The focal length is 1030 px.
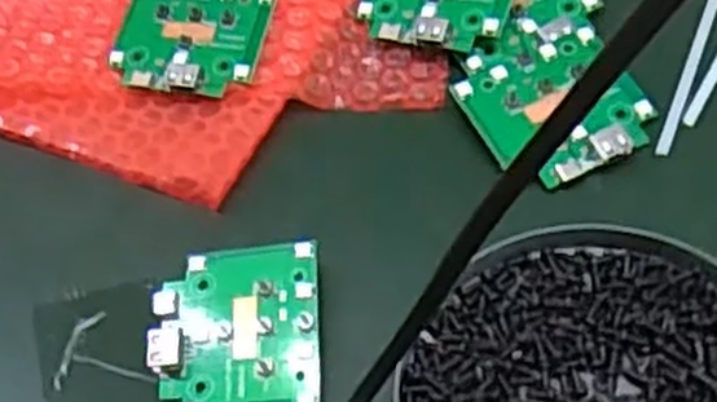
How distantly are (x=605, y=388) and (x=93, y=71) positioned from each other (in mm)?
226

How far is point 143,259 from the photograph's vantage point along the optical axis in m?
0.360

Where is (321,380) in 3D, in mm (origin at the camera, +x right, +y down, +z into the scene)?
(-12, 56, 320)

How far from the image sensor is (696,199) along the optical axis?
13.87 inches

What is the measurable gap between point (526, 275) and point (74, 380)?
150mm

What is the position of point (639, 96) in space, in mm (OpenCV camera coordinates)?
(100, -37, 376)

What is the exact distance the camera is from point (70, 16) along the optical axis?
0.415m

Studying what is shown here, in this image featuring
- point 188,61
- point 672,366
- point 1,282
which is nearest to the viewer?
point 672,366

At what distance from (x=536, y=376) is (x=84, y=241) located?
0.553ft

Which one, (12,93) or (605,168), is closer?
(605,168)

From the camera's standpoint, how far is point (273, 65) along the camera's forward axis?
392 mm

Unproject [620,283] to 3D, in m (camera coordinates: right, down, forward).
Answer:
(0.080, 0.025, 0.317)

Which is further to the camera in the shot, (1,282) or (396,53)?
(396,53)

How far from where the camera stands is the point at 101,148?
0.384 m

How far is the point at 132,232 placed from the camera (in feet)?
1.201

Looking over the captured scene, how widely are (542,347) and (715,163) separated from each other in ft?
0.344

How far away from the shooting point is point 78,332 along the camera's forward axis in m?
0.343

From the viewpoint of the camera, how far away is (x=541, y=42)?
1.287ft

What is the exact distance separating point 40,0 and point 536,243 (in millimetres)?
226

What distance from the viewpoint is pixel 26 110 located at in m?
0.395

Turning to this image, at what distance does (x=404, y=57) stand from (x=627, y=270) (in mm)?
129

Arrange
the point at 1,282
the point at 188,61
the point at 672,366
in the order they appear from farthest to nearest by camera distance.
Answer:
the point at 188,61
the point at 1,282
the point at 672,366

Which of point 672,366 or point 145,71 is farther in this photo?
point 145,71
